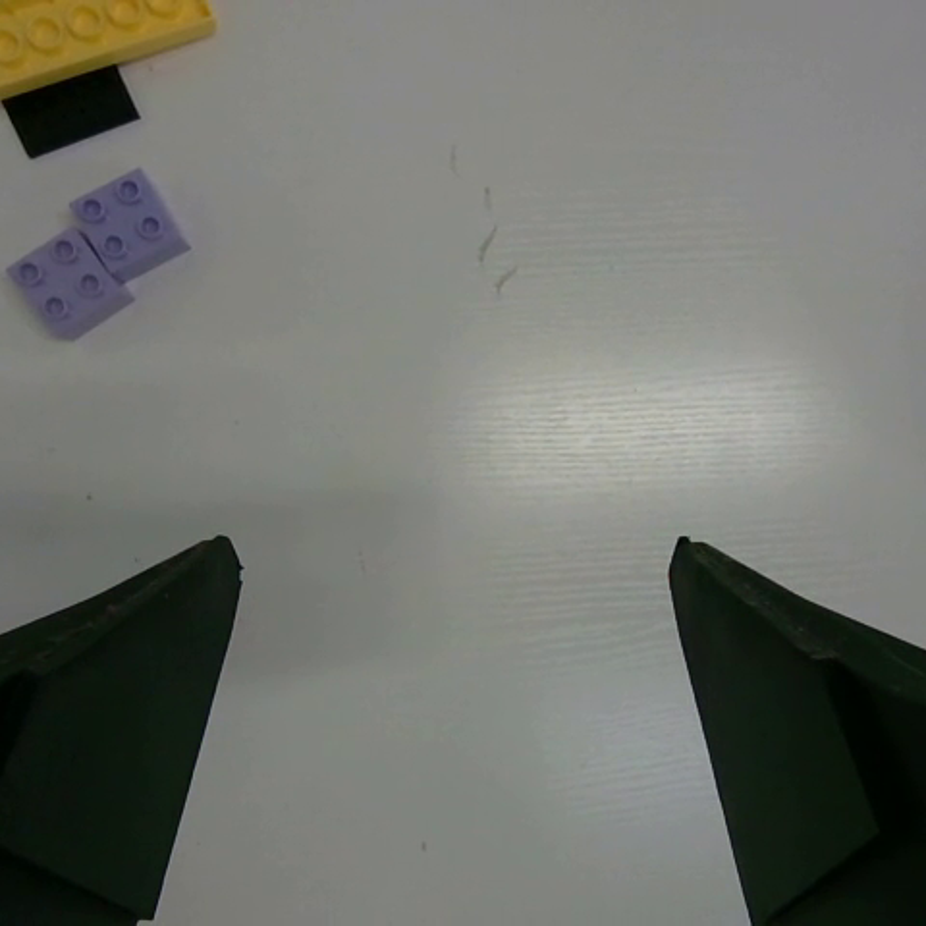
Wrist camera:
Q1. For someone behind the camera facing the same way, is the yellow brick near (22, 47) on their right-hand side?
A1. no

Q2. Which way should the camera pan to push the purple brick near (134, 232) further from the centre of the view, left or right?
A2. right

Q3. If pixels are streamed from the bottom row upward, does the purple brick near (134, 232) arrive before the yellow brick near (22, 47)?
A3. yes

